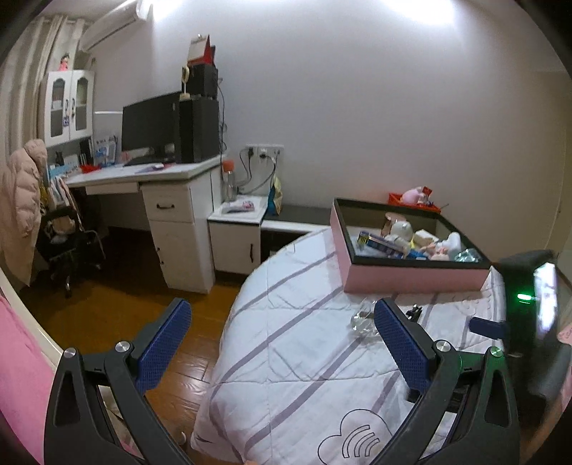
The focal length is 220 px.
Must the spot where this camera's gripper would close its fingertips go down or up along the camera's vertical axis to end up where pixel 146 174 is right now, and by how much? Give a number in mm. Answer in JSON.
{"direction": "up", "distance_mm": 327}

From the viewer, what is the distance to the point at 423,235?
39.0 centimetres

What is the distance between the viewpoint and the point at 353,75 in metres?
1.024

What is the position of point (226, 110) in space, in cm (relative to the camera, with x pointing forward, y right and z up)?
(121.5, -34.5, 79.4)

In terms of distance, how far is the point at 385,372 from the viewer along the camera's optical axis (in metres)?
0.169

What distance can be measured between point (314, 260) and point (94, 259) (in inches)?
67.04

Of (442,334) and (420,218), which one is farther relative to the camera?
(420,218)

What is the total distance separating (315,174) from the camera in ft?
4.418

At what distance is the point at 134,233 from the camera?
179.6 centimetres

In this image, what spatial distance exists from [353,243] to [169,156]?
125.0 centimetres

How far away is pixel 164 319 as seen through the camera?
0.269ft

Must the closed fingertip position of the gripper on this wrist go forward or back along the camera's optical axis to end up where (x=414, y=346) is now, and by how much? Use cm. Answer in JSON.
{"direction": "back", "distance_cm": 6.5}

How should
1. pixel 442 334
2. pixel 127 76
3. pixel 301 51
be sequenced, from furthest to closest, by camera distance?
1. pixel 127 76
2. pixel 301 51
3. pixel 442 334

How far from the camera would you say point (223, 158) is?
4.222 ft

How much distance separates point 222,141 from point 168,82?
2.155 ft

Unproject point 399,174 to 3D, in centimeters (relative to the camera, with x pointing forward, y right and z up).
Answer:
(126.5, 78.7, 40.5)

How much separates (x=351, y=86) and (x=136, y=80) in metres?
1.603

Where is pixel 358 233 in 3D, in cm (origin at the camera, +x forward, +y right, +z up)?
(43.6, 16.0, 0.4)

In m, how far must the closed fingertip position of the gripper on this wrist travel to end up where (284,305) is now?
0.136

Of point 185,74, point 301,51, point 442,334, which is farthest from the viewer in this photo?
point 301,51

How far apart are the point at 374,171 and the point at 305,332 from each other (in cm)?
131.8

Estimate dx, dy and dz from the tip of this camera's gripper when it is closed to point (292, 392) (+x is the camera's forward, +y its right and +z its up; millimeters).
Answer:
(27, 11, -103)

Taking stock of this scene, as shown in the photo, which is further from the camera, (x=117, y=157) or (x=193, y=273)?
(x=117, y=157)

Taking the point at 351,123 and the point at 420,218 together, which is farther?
the point at 351,123

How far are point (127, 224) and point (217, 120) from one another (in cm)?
139.6

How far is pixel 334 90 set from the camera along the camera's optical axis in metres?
1.088

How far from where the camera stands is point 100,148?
1.341m
